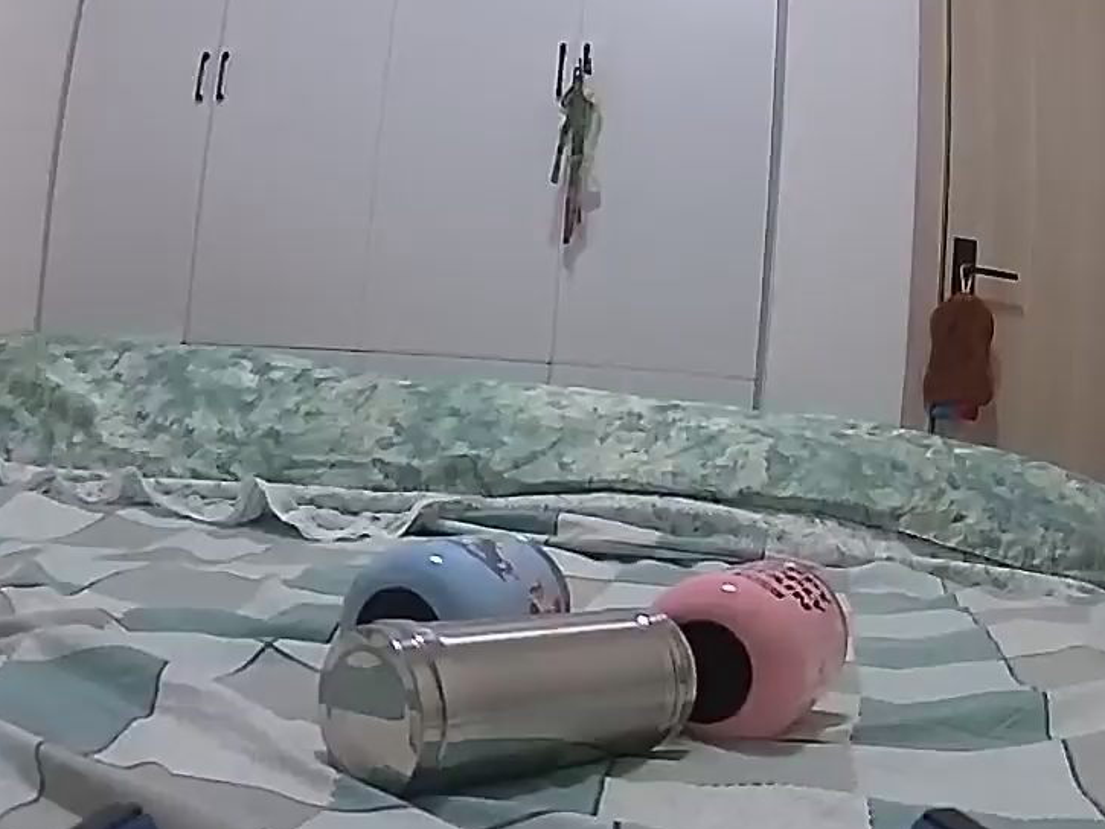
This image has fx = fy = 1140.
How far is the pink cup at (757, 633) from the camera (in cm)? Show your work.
Real size ≈ 7.4 cm
Endpoints: (739, 569), (785, 732)
Size in pixels = √((785 - 739)² + (732 - 569)²) = 169 px
Depth = focal length · real size / size in pixels = 1140 · 7.4 / 169 = 49.9 cm
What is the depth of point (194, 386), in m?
1.37
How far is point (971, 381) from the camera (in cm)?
215.3
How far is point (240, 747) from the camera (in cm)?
40.7
